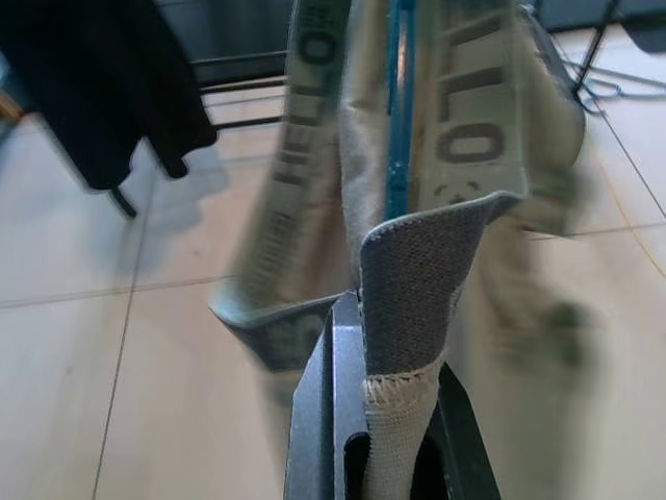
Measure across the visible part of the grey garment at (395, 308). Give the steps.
True size ≈ 2.7 cm
Edges: (366, 368), (446, 207)
Apparent size = √((446 - 366)² + (368 - 207)²) = 180 px
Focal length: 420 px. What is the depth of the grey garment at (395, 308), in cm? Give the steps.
Distance from the camera = focal length × true size / apparent size = 420 × 2.7 / 180 = 6.3 cm
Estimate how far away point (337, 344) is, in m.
0.08
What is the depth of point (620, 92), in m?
0.92
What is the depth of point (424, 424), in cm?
6.4
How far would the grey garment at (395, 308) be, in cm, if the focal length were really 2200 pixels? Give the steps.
Distance from the camera = focal length × true size / apparent size = 2200 × 2.7 / 180 = 33.0 cm
